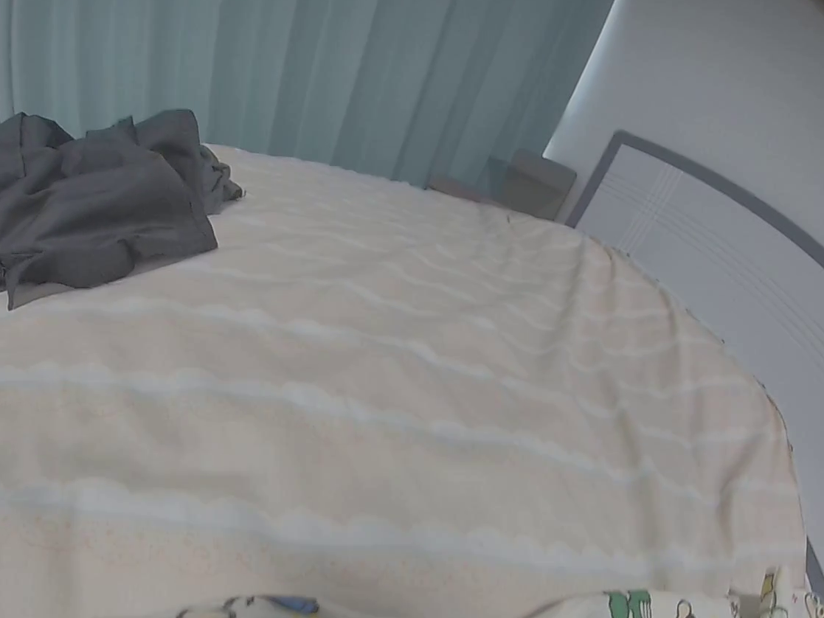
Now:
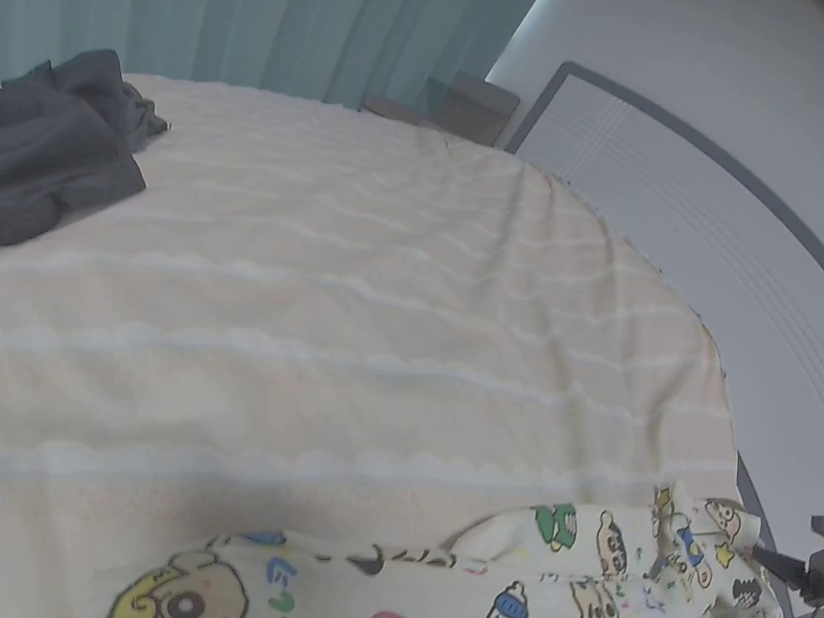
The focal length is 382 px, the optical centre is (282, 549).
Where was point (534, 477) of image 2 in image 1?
[605, 559]
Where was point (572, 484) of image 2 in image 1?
[646, 569]
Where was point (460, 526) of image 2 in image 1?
[524, 611]
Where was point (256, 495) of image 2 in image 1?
[296, 559]
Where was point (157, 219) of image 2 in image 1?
[224, 275]
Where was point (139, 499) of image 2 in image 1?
[168, 549]
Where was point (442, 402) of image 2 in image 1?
[508, 473]
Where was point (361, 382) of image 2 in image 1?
[421, 447]
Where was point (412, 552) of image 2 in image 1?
out of view
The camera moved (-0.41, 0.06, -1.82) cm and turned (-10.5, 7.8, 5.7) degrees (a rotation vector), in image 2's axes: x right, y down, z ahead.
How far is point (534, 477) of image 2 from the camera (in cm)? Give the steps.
In image 1: (605, 559)
Lens distortion: too large to triangulate
Depth ≈ 22.0 cm
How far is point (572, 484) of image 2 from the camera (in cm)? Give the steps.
In image 1: (646, 569)
Lens distortion: too large to triangulate
Depth ≈ 22.9 cm
